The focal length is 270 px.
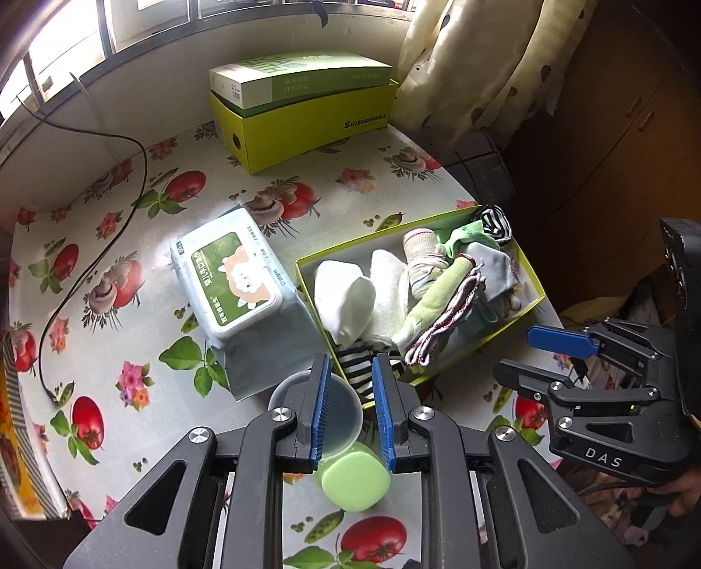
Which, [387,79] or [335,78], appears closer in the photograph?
[335,78]

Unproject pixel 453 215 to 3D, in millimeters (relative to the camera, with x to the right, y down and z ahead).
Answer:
(135, -102, 319)

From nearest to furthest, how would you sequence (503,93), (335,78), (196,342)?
1. (196,342)
2. (335,78)
3. (503,93)

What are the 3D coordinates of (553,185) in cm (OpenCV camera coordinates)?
(72.1, -38.1, 69.0)

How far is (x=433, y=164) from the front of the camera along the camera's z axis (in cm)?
39.6

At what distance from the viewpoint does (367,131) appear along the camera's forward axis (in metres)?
0.415

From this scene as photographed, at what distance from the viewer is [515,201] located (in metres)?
0.833

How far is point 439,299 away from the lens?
0.226m

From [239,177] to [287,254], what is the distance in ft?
0.510

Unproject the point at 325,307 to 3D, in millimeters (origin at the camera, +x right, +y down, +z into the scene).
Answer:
(-19, 11, 224)

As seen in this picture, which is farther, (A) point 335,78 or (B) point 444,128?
(B) point 444,128

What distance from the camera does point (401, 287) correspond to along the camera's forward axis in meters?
0.262

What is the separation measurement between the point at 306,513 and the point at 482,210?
42.1 cm

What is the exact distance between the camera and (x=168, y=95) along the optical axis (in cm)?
27.4

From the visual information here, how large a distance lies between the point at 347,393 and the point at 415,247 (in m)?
0.165

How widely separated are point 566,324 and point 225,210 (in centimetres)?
107.4

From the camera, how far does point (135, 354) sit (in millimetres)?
225

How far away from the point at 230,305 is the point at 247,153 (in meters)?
0.228

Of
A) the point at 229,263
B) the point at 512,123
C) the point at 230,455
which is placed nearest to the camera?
the point at 230,455

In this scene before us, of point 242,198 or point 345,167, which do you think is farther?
point 345,167

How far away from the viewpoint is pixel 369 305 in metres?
0.232

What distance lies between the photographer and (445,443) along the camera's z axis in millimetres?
65

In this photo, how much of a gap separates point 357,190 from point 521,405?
1.169 feet
